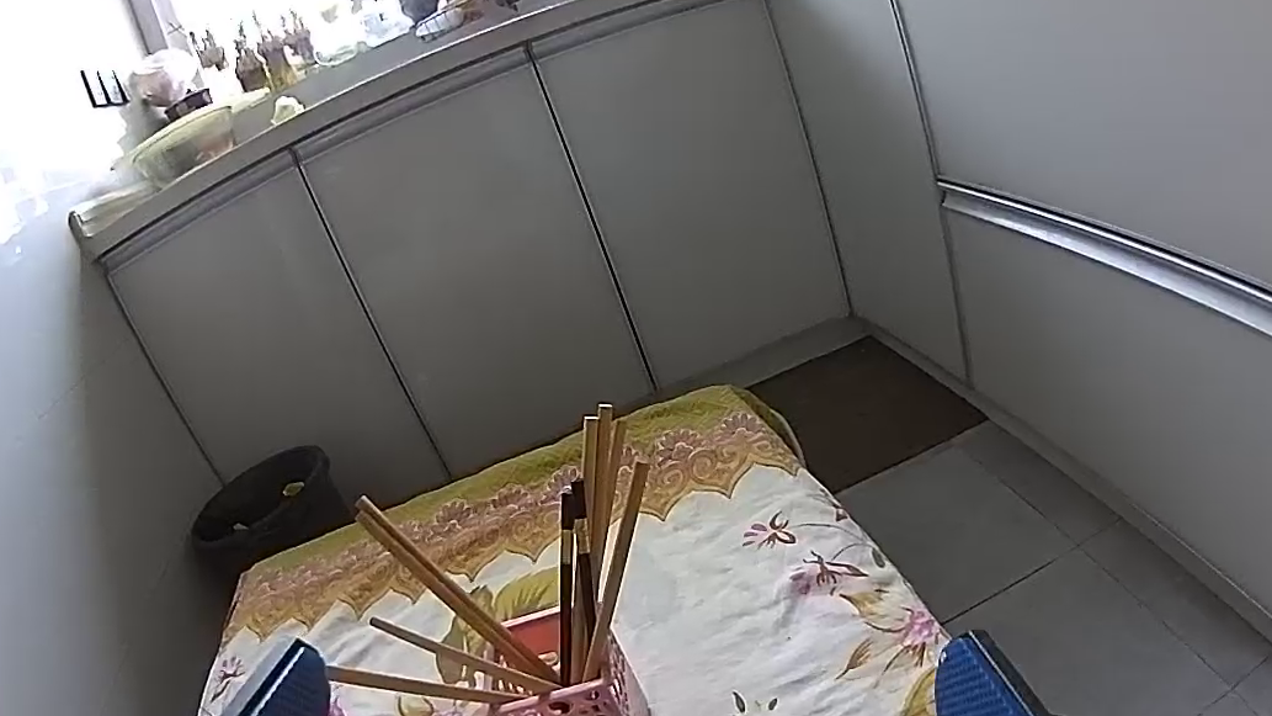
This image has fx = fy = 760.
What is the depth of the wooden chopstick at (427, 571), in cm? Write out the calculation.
Actual span ≈ 15.1 cm
Edge pixels: (356, 505), (537, 673)
Apparent span = √((537 - 356)² + (673 - 505)²) = 247 px
Distance from the camera = focal length × actual span / apparent span = 760 × 15.1 / 247 = 46.5 cm
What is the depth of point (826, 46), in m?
1.007
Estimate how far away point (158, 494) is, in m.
1.021
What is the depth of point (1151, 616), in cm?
71.0
